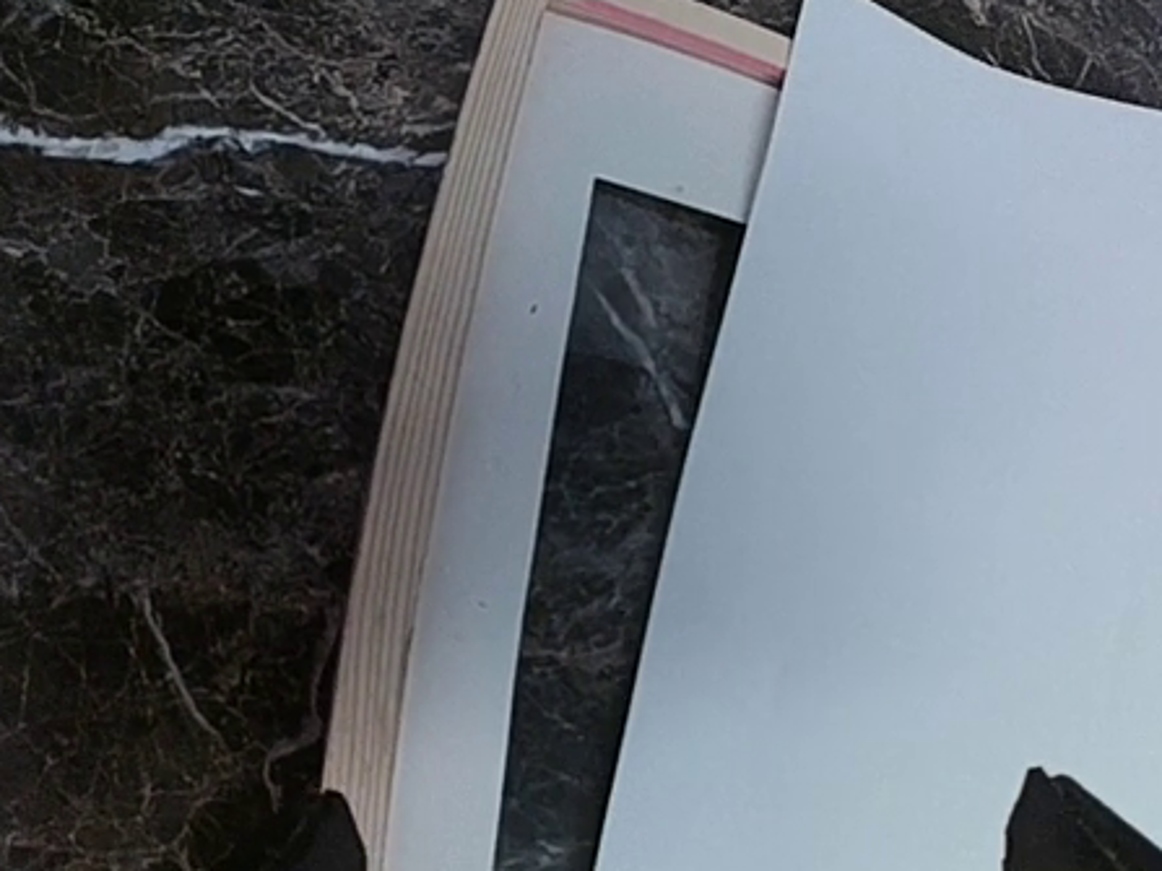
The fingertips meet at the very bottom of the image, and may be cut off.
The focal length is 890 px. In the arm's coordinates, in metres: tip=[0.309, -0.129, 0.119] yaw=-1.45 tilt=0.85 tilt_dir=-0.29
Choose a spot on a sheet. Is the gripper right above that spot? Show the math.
Sheet: pixel (1095, 445)
Going straight down, the gripper lands at: (491, 765)
Offset right in the image ≈ 0.198 m
Offset up in the image ≈ 0.089 m
Image right, in the arm's axes = (cos(yaw), sin(yaw)) = (cos(-1.45), sin(-1.45)) = (0.121, -0.993)
Image up, in the arm's axes = (-sin(yaw), cos(yaw)) = (0.993, 0.121)
Move = offset right · image right + offset up · image up = 0.198 · (0.121, -0.993) + 0.089 · (0.993, 0.121) = (0.112, -0.186) m
Target = tip + move = (0.309, -0.129) + (0.112, -0.186) = (0.421, -0.315) m
Length of the move = √(0.112² + (-0.186)²) = 0.217 m
Lined up (within 0.02 m)? 0.217 ≥ 0.02, so no
